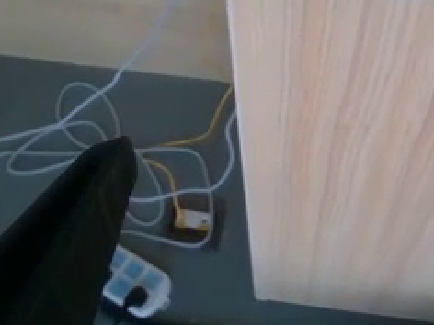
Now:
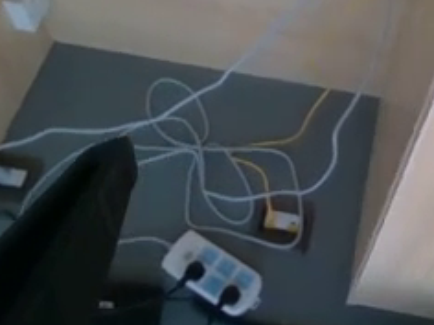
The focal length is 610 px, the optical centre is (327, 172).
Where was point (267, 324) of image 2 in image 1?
[177, 323]
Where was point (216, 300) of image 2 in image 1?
[121, 302]
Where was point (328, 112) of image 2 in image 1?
hidden
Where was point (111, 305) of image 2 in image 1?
hidden
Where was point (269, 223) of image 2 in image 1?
[179, 222]
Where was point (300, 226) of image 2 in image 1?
[211, 224]
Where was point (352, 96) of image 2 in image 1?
hidden
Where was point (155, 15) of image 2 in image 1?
[55, 19]
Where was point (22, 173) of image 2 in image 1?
out of view
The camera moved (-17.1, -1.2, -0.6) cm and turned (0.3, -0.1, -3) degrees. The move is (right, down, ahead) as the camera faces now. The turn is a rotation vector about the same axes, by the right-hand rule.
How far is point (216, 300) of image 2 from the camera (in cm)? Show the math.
Same point in image 1: (121, 302)
Lens distortion: small
Without the rotation = (121, 302) rotated by (-0.3, 0.1, 3) degrees = (115, 294)
Disparity in x = 115 - 216 = -101 px
Pixels from centre = 115 - 327 = -212 px
Depth = (focal length × move right - pixels from centre × move ahead) / disparity = (610 × (-17.1) - (-212) × (-0.6)) / (-101) = (-10431 - 127.2) / (-101) = -10558.2 / (-101) = 104.5 cm
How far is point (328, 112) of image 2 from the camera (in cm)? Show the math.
Same point in image 1: hidden, so can't triangulate
Estimated depth ≈ 123.3 cm
